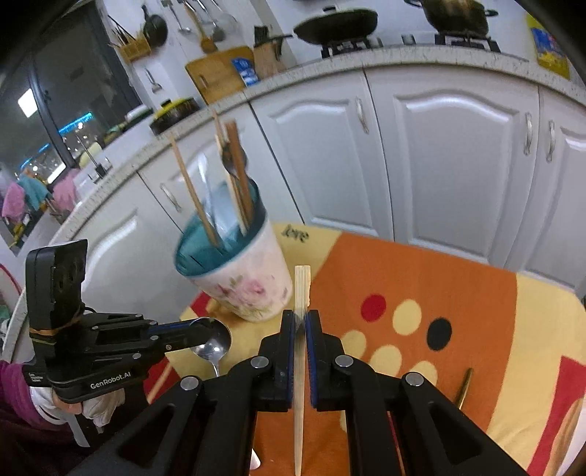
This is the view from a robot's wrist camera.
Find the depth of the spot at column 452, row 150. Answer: About 41.6cm from the camera.
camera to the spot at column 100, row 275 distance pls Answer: Depth: 46.7cm.
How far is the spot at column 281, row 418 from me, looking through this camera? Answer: 18.7cm or so.
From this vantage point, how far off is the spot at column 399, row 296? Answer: 23.5cm.
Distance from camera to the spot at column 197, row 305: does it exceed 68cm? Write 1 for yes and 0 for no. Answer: 0
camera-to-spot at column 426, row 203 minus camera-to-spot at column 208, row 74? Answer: My estimate is -12.9cm.
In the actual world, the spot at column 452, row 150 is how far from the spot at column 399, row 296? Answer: It comes to 46.0cm.
